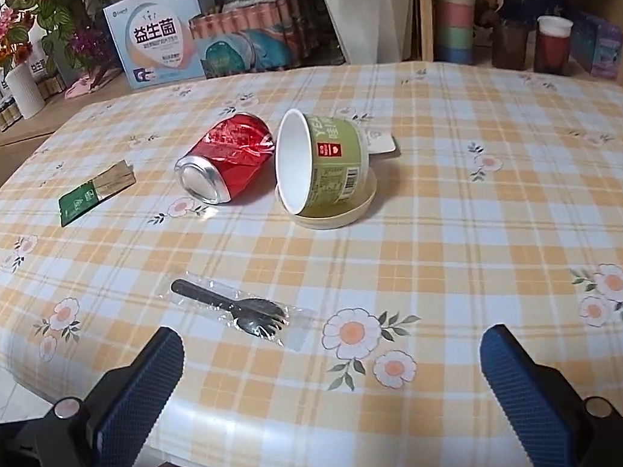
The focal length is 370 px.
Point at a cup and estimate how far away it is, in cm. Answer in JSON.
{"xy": [320, 152], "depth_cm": 27.3}
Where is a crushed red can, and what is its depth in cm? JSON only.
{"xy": [223, 166], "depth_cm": 32.7}
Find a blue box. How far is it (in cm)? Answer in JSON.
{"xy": [150, 22], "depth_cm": 67.1}
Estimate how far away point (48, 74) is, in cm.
98.4
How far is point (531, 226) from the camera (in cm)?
29.1
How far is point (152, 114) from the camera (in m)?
0.574
